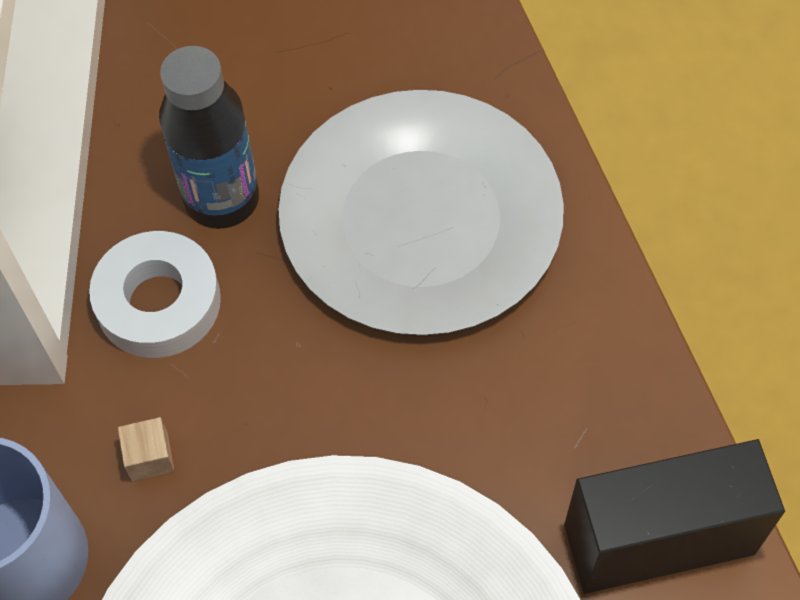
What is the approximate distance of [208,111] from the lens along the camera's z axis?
2.331ft

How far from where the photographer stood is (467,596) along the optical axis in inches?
27.17

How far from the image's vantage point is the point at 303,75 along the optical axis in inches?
33.25

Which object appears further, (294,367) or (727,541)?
(294,367)

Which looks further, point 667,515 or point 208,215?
point 208,215

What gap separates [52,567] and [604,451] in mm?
282

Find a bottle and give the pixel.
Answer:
[207,139]

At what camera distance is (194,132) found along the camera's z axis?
2.352 feet

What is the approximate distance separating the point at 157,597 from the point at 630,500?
0.233 m

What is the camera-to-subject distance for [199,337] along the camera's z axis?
2.499ft

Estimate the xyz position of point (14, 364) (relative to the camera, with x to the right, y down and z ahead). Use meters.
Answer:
(-0.200, 0.033, 0.731)

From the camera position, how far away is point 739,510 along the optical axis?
2.113ft

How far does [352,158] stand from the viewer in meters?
0.807

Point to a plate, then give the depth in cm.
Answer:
[421,212], 79.5 cm

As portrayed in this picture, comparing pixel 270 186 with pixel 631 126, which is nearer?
pixel 270 186

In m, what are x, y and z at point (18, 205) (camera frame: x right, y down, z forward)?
(-0.213, -0.053, 0.786)

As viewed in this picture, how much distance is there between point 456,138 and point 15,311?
27.3 centimetres

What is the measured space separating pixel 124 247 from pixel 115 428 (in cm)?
10.0

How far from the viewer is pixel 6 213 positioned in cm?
78.4
